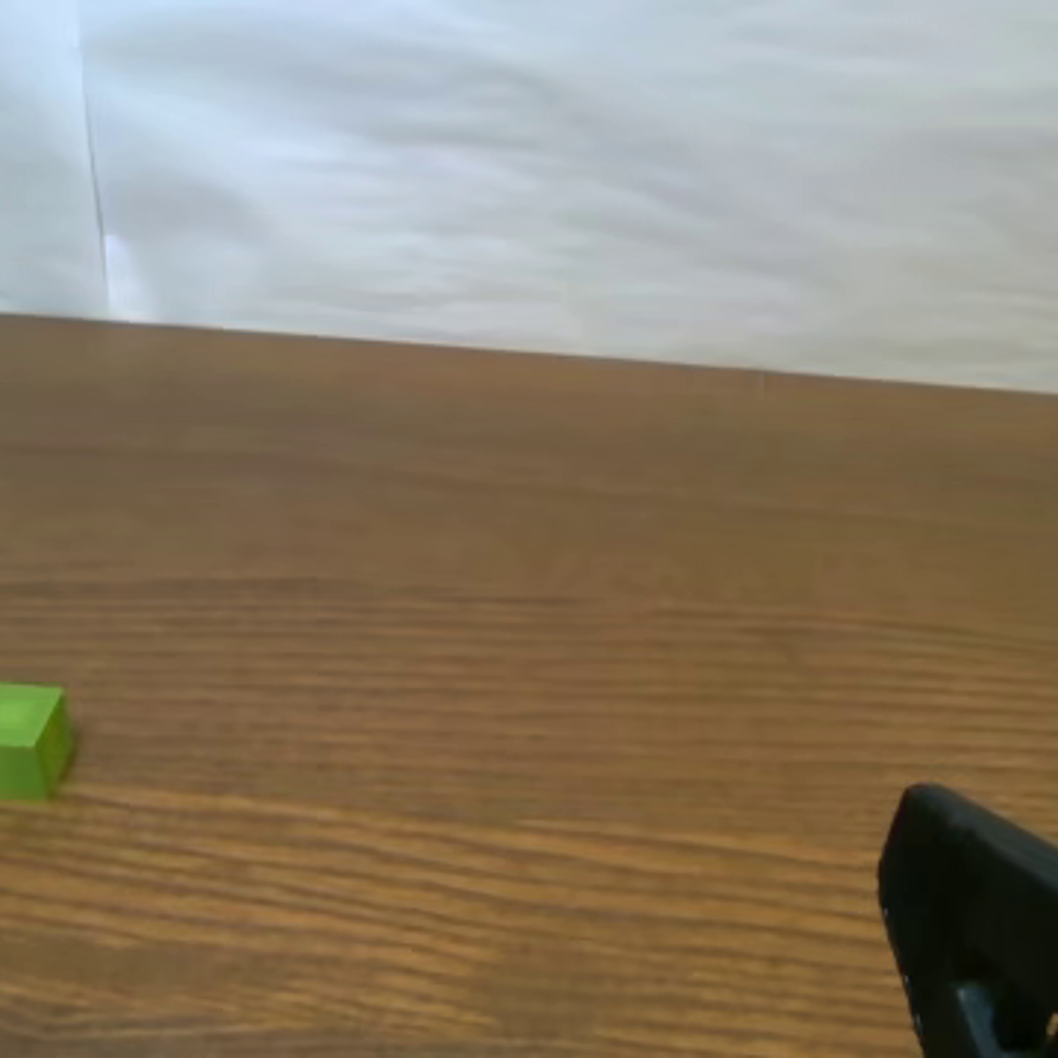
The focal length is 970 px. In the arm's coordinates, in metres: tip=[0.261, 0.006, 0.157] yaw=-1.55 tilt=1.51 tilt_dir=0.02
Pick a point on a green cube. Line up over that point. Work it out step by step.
Green cube: at (16, 730)
Spot straight below the gripper: below the image
Offset right in the image: about -0.120 m
Offset up in the image: about 0.157 m
Image right, in the arm's axes = (cos(yaw), sin(yaw)) = (cos(-1.55), sin(-1.55)) = (0.021, -1.000)
Image up, in the arm's axes = (-sin(yaw), cos(yaw)) = (1.000, 0.021)
Move = offset right * image right + offset up * image up = -0.120 * (0.021, -1.000) + 0.157 * (1.000, 0.021) = (0.154, 0.123) m
New position = tip + move = (0.261, 0.006) + (0.154, 0.123) = (0.415, 0.129) m
Distance to move = sqrt(0.154^2 + 0.123^2) = 0.197 m
Lined up already (within 0.02 m)? 0.197 >= 0.02, so no
